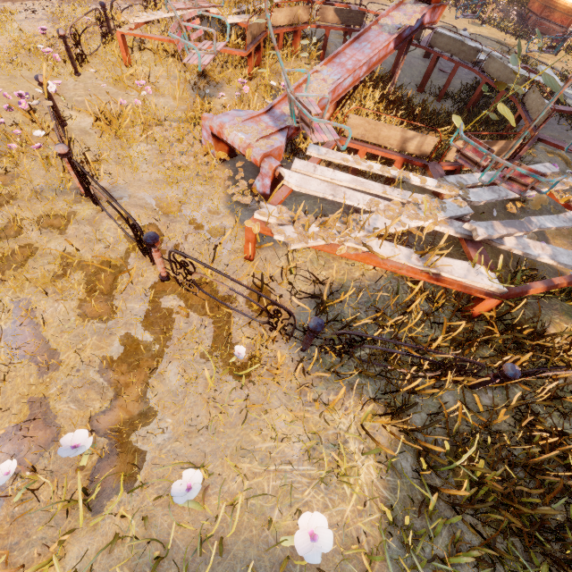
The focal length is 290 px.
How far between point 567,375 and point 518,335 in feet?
1.89

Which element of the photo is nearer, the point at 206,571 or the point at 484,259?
the point at 206,571

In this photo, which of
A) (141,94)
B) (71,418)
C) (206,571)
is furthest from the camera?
(141,94)

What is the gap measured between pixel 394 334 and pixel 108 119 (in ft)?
19.1

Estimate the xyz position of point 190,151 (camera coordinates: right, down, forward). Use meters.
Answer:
(-1.71, -2.42, 5.15)

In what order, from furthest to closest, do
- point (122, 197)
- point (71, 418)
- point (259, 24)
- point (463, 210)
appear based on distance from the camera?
point (259, 24) > point (122, 197) > point (463, 210) > point (71, 418)

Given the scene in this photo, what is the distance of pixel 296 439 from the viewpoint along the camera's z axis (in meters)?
2.76

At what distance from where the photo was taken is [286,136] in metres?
4.75

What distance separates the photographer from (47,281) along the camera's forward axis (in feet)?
11.2

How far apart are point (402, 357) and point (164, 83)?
734cm

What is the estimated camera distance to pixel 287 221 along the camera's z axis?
3.49 metres

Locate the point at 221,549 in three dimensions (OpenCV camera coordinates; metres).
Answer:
(-0.47, 1.91, 2.07)

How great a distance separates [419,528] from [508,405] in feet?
5.07

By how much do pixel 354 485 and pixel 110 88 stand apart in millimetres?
8122

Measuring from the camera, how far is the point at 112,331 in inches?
126

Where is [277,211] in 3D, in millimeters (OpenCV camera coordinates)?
(-105, -927, 3553)

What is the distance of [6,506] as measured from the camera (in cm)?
240

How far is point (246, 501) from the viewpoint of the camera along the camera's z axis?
7.99ft

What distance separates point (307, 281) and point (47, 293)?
3.12 metres

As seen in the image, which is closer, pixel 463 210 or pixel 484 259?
pixel 484 259

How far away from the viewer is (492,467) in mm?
2682

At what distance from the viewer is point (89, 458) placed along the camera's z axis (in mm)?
2592

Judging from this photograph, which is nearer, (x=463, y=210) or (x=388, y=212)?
(x=388, y=212)
